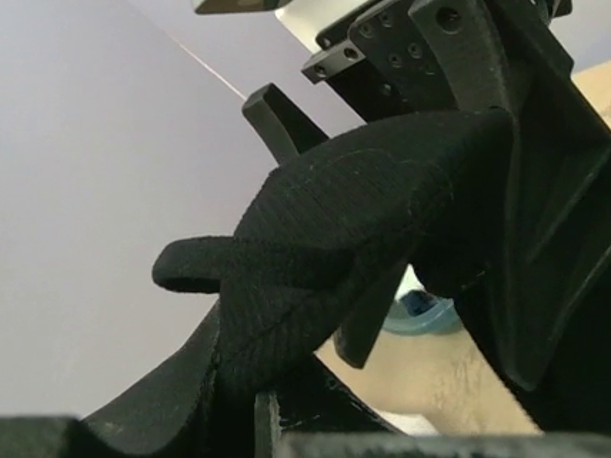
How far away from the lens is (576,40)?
0.822 m

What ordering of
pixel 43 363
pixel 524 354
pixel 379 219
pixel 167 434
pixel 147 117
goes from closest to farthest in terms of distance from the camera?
pixel 167 434 < pixel 379 219 < pixel 524 354 < pixel 43 363 < pixel 147 117

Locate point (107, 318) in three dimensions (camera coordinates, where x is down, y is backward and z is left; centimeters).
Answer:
(11.8, -80.6, 26.2)

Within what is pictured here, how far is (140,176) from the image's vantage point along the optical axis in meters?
0.890

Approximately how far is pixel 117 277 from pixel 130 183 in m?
0.140

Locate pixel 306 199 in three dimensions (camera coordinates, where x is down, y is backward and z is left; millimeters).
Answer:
(-5, -111, 0)

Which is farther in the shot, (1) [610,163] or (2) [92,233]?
(2) [92,233]

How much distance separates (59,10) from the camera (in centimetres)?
85.2

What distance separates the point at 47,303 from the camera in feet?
2.481

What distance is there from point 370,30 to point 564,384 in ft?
0.434

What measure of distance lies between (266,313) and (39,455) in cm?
6.2

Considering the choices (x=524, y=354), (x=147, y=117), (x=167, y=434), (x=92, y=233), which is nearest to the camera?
(x=167, y=434)

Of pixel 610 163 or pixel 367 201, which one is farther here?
pixel 610 163

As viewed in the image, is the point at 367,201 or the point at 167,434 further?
the point at 367,201

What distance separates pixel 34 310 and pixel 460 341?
51.5 cm

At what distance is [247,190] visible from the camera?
3.376 feet

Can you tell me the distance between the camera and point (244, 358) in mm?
94

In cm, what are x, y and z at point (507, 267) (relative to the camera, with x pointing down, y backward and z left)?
(1.0, -17.0, -5.5)

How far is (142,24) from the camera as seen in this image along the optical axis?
0.947 m

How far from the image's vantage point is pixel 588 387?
0.194 metres

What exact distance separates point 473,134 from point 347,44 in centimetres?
12.1

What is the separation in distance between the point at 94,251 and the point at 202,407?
0.776 metres

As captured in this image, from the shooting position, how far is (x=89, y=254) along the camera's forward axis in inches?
31.74
